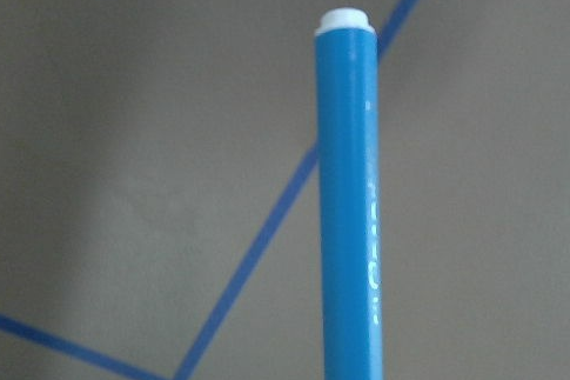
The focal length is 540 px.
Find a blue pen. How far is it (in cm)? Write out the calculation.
Position in the image: (344, 38)
Opposite edges: (322, 253), (379, 252)
Apparent size = √((379 − 322)² + (253 − 252)²) = 57 px
True size ≈ 1.4 cm
Depth = focal length × true size / apparent size = 540 × 1.4 / 57 = 13.3 cm
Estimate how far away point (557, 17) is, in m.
0.359
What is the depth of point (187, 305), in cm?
36.9
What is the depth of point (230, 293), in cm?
37.1
